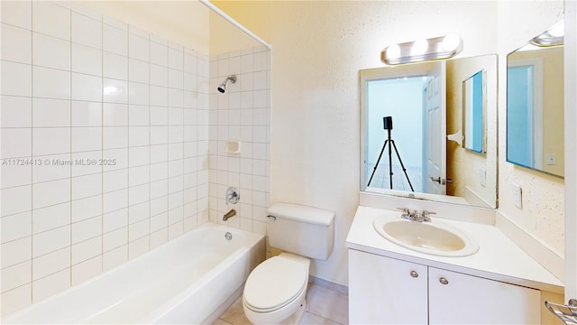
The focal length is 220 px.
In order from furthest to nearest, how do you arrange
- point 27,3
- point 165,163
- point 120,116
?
point 165,163
point 120,116
point 27,3

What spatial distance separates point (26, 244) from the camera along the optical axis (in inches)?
47.9

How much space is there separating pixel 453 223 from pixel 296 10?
1.92m

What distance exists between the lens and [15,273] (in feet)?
3.90

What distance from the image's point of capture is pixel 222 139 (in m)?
2.24

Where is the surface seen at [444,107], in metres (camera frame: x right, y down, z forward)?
(0.98, -0.34, 1.42)

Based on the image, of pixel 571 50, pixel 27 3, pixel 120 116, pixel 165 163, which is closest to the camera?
pixel 571 50

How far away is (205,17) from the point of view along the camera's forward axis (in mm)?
2227

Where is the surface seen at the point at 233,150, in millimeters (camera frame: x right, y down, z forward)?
(-536, -118, 2172)

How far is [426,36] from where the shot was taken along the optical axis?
1.44 metres

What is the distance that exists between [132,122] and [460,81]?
7.37 ft

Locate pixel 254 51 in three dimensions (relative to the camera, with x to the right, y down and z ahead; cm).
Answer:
(-30, -99, 200)

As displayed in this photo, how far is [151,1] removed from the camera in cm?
178

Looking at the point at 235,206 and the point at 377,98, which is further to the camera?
the point at 235,206

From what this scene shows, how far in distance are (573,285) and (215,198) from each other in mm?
2294

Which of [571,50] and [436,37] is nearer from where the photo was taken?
[571,50]

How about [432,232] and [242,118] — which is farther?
[242,118]

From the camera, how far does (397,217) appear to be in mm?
1438

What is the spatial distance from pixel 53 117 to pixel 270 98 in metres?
1.39

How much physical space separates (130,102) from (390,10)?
1.94 m

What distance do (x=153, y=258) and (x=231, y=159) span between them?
1036 millimetres

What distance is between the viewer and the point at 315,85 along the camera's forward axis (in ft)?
5.83

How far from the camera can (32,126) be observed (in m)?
1.22
